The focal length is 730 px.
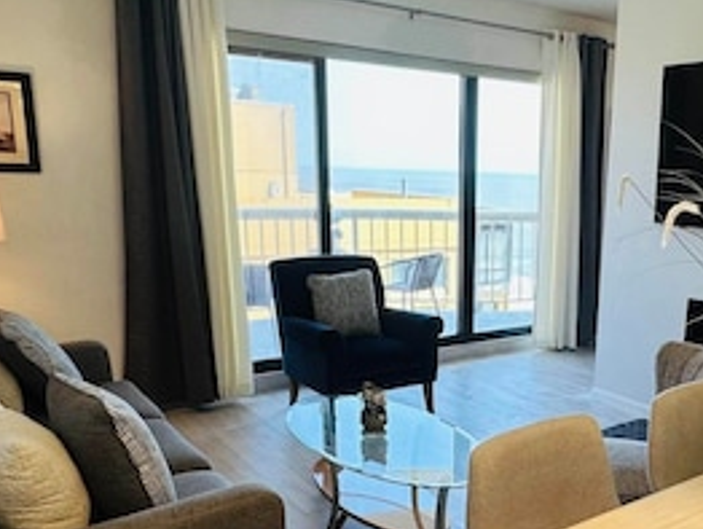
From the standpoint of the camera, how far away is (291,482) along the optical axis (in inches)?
134

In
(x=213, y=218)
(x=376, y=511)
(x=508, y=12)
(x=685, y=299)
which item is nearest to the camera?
(x=376, y=511)

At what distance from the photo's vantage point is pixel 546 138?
18.2 feet

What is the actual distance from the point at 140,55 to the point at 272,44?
800 mm

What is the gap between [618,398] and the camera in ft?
13.9

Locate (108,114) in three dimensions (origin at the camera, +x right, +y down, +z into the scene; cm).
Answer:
(-119, -75, 438)

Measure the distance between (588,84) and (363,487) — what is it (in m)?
3.83

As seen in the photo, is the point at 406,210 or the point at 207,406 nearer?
the point at 207,406

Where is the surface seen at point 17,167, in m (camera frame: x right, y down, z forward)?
(-1.58, -0.44, 4.23)

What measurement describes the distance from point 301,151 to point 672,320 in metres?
2.59

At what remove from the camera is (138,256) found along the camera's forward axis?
14.2 feet

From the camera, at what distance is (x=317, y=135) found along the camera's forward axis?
5009 millimetres

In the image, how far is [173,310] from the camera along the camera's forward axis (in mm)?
4450

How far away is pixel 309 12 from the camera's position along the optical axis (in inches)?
187

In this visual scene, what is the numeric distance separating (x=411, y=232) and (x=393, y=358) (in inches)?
68.0

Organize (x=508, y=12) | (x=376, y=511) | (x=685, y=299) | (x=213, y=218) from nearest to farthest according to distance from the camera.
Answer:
(x=376, y=511) < (x=685, y=299) < (x=213, y=218) < (x=508, y=12)

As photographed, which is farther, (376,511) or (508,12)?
(508,12)

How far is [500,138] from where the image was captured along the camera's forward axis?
5715 millimetres

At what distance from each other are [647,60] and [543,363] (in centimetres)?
235

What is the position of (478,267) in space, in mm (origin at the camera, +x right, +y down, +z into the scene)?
(1055, 34, 5781)

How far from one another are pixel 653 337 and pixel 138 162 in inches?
117

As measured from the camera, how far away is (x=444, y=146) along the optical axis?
5.53 metres

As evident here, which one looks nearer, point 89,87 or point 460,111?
point 89,87
